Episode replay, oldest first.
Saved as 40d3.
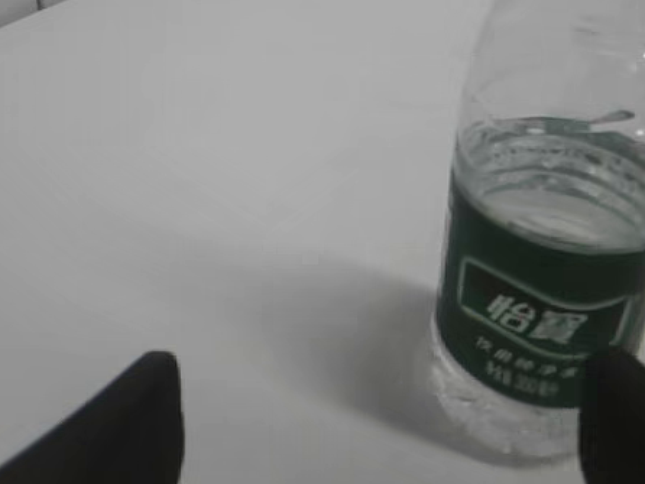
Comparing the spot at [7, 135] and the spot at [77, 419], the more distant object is the spot at [7, 135].
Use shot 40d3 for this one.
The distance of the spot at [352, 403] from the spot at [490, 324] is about three inches.
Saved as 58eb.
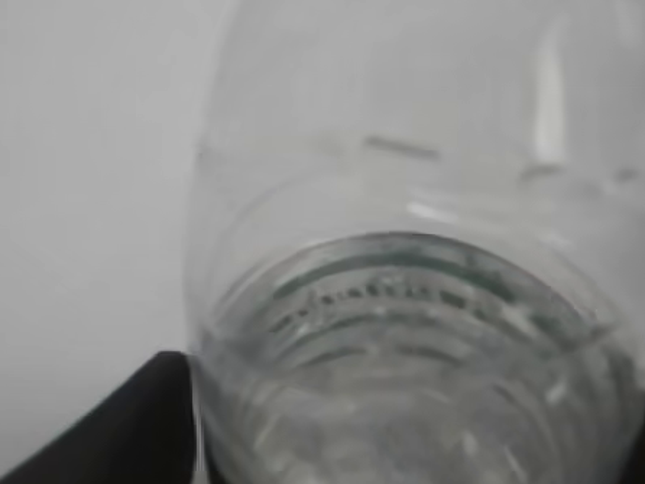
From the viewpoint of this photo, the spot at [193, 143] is twelve inches away.
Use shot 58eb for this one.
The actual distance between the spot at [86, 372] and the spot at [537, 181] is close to eight inches.
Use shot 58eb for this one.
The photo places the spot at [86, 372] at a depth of eight inches.
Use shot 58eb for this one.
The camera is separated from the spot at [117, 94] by thirteen inches.
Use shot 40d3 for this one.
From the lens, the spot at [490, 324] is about eight inches away.
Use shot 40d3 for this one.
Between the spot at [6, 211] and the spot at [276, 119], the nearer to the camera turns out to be the spot at [6, 211].
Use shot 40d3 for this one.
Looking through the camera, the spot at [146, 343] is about ten inches away.
